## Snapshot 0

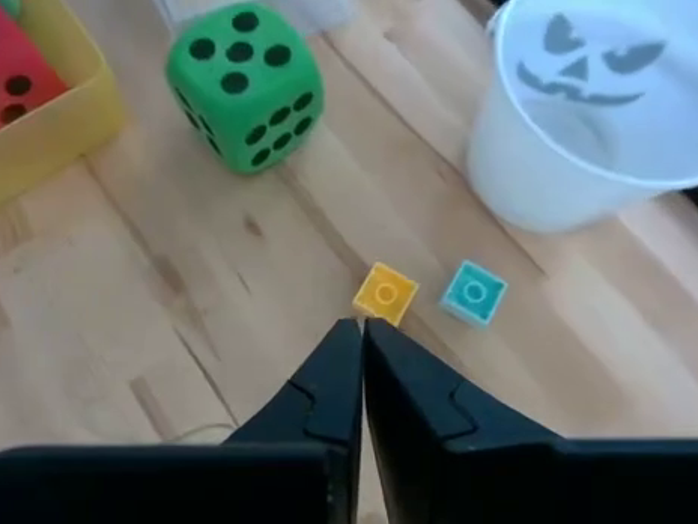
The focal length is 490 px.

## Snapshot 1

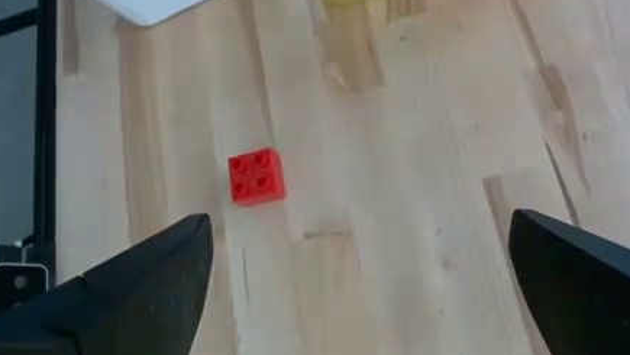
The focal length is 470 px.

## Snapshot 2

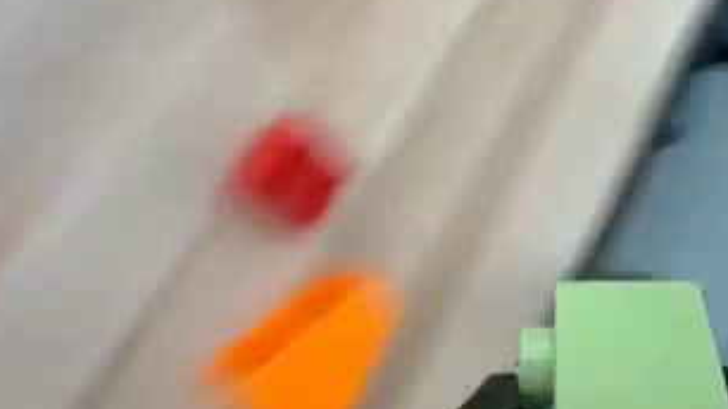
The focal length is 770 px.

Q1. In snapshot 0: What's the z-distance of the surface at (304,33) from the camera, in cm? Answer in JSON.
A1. {"estimate_cm": 39.9}

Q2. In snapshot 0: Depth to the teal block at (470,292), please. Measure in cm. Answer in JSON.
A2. {"estimate_cm": 33.0}

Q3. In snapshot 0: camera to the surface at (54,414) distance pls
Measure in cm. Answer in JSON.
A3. {"estimate_cm": 30.3}

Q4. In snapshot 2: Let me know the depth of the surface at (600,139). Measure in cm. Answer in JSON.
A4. {"estimate_cm": 42.4}

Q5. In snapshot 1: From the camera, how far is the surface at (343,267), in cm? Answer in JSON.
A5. {"estimate_cm": 30.8}

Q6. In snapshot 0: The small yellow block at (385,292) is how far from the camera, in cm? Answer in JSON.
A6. {"estimate_cm": 32.1}

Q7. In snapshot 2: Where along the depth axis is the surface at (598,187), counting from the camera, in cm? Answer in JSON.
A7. {"estimate_cm": 42.4}

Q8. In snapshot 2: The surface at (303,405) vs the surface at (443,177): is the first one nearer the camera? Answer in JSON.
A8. {"estimate": true}

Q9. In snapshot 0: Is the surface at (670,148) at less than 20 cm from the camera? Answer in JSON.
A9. {"estimate": false}

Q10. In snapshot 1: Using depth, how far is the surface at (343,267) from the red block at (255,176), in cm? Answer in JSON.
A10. {"estimate_cm": 8.4}

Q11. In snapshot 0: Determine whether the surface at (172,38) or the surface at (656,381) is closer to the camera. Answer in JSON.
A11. {"estimate": "surface at (656,381)"}

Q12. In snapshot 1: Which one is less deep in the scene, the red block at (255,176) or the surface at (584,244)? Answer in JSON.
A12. {"estimate": "surface at (584,244)"}

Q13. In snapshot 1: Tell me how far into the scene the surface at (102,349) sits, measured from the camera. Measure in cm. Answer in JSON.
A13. {"estimate_cm": 6.4}

